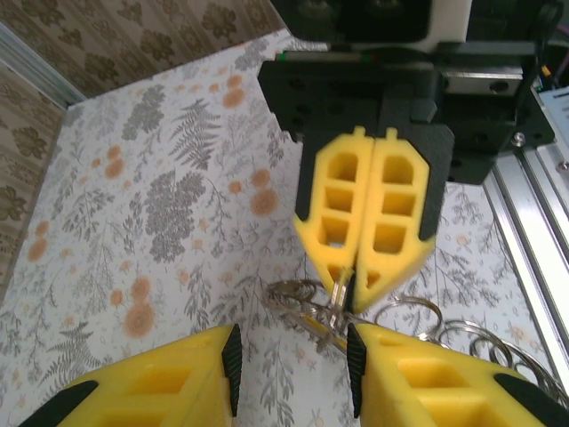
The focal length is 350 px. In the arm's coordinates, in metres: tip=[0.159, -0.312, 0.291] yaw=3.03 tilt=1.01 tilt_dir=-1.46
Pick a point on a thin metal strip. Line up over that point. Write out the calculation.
Thin metal strip: at (540, 266)
Going straight down, the gripper lands at: (394, 389)
Error right in the image ≈ 0.150 m
Error up in the image ≈ 0.099 m
Image right, in the arm's axes = (cos(yaw), sin(yaw)) = (cos(3.03), sin(3.03)) = (-0.994, 0.111)
Image up, in the arm's axes = (-sin(yaw), cos(yaw)) = (-0.111, -0.994)
Move = error right · image right + error up · image up = 0.150 · (-0.994, 0.111) + 0.099 · (-0.111, -0.994) = (-0.160, -0.082) m
New position = tip + move = (0.159, -0.312) + (-0.160, -0.082) = (-0.001, -0.394) m
Length of the move = √((-0.160)² + (-0.082)²) = 0.180 m
Lined up to begin with (within 0.02 m)? 0.180 ≥ 0.02, so no
